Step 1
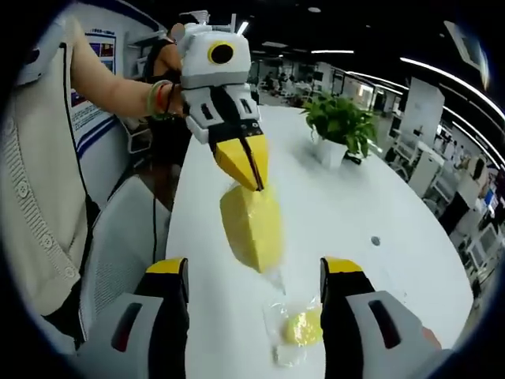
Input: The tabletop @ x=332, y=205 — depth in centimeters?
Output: 52.2
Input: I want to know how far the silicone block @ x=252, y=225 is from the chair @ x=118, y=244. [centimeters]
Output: 32.2
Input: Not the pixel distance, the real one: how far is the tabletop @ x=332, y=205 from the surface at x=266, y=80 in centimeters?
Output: 589.7
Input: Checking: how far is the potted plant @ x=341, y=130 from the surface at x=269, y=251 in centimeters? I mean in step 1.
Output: 61.6
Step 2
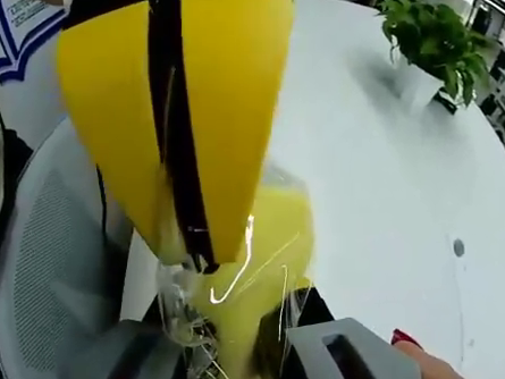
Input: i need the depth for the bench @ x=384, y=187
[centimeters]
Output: 40.6
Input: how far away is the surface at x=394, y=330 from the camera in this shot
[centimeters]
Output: 26.3
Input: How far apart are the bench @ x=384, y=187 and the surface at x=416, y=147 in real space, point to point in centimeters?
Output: 18.6
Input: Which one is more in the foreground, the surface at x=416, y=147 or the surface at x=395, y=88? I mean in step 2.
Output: surface at x=416, y=147
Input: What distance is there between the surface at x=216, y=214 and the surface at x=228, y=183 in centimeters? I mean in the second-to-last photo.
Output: 14.7
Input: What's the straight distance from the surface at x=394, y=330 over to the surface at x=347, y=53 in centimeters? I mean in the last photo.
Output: 80.8
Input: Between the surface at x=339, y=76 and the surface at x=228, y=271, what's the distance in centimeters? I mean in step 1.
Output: 611.7
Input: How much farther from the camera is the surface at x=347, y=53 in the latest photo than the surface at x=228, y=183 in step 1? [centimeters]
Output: 11.0
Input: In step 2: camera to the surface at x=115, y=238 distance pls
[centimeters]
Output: 33.9
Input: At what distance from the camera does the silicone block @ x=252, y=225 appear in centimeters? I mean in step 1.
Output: 14.4
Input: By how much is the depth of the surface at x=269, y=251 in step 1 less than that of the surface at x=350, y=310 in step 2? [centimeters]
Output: 14.6
